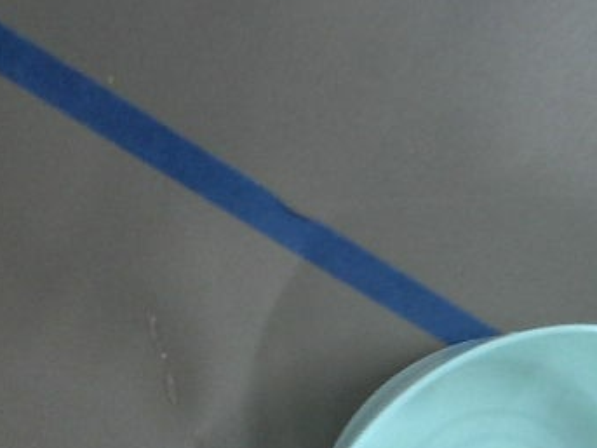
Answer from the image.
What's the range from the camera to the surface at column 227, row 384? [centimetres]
20.4 centimetres
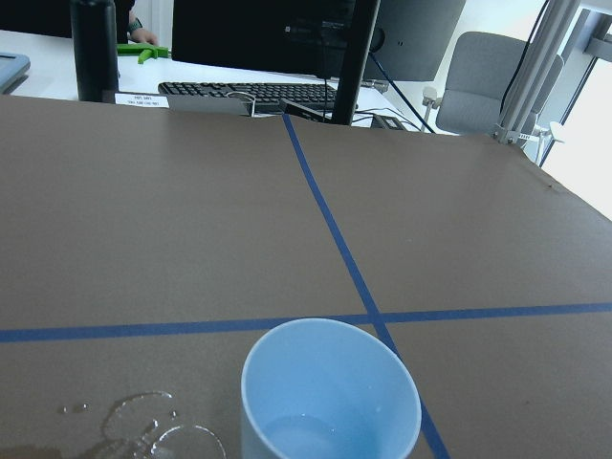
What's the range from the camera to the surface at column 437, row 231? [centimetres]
47.3 centimetres
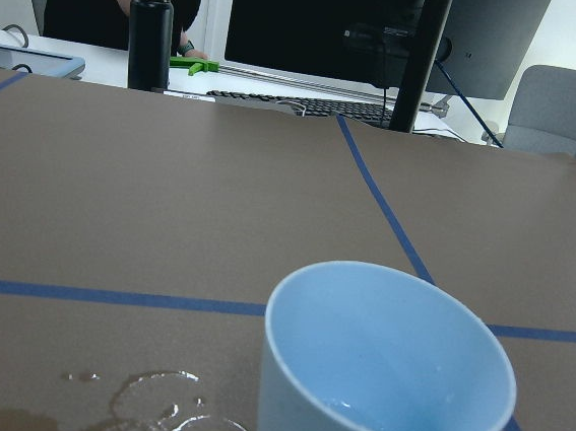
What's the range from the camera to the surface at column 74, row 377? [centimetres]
20.8 centimetres
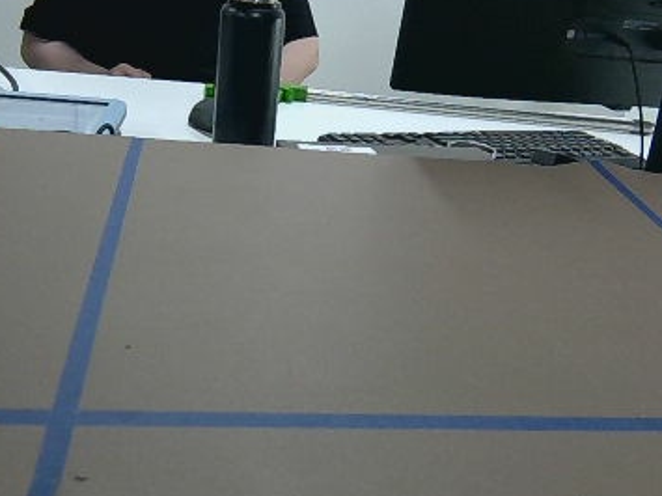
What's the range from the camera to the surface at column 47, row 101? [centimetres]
104.4 centimetres
